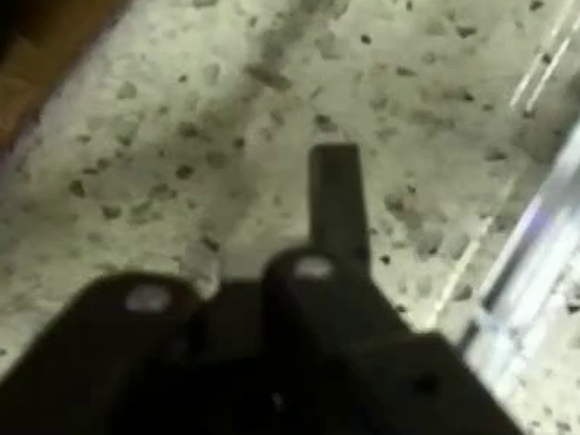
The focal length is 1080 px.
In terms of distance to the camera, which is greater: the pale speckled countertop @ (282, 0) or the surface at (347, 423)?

pale speckled countertop @ (282, 0)

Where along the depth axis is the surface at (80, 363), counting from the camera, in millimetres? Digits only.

109

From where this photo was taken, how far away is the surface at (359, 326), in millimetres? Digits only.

114

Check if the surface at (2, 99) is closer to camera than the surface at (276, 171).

No

